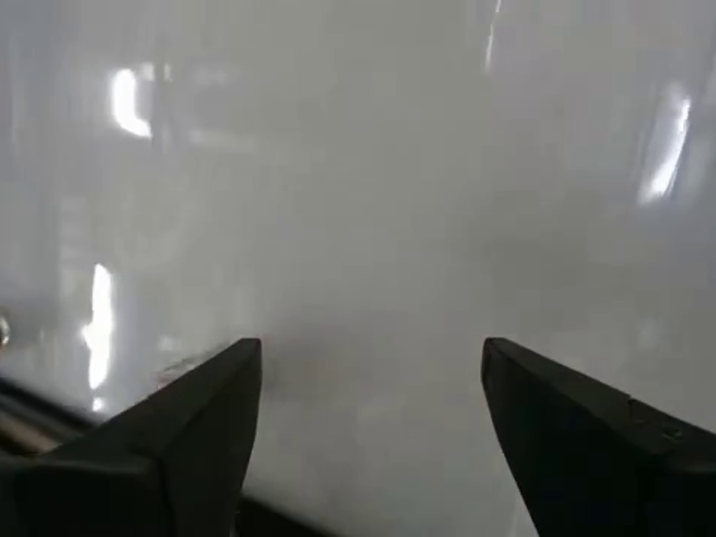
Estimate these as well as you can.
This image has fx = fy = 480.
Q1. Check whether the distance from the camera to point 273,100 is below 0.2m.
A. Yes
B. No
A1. B. No

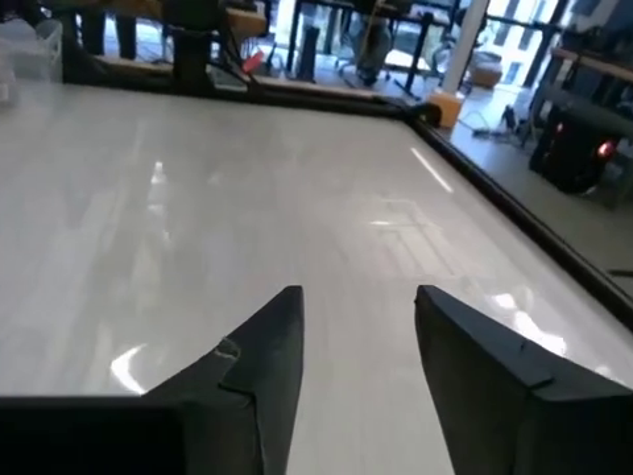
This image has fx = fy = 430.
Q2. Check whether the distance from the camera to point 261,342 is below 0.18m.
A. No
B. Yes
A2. B. Yes

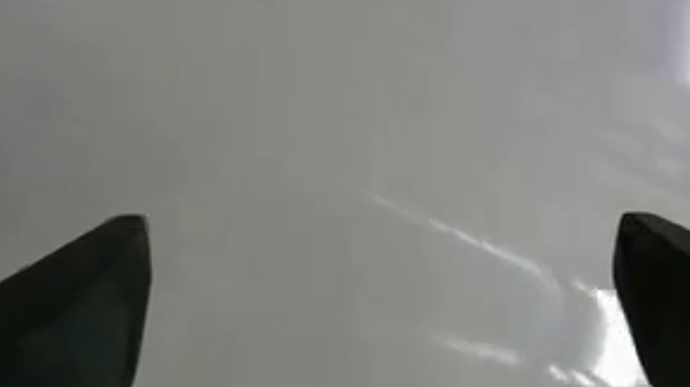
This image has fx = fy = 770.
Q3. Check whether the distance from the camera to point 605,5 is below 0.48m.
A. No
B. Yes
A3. B. Yes

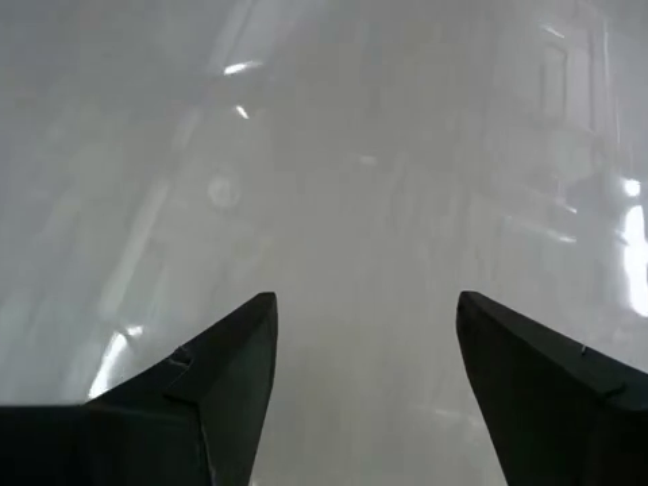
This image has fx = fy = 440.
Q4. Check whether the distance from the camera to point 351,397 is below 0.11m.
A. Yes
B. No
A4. B. No

